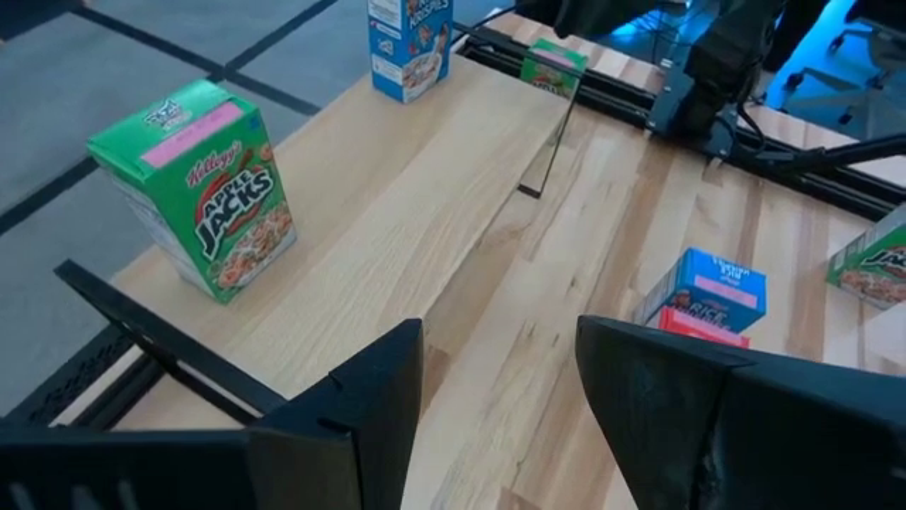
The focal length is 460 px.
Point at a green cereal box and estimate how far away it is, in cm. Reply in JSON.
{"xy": [197, 190], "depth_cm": 23.8}
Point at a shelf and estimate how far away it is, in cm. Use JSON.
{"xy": [412, 213], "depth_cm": 37.3}
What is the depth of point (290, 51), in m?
2.122
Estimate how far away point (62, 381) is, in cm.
64.0
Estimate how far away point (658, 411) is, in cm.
7.2
